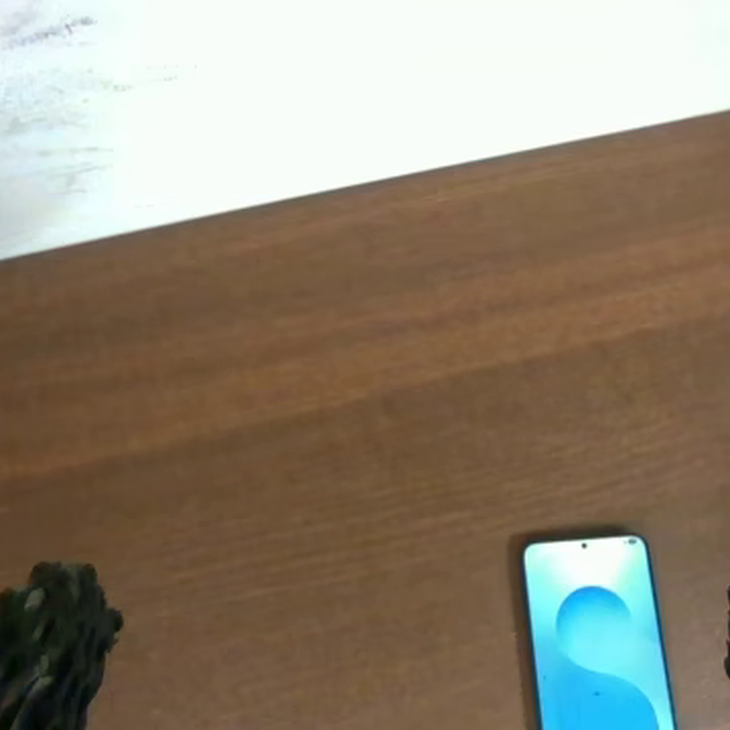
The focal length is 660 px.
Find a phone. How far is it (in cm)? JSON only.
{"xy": [591, 585], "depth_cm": 38.0}
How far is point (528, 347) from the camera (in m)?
0.428
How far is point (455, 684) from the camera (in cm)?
36.9
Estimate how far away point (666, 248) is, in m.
0.451
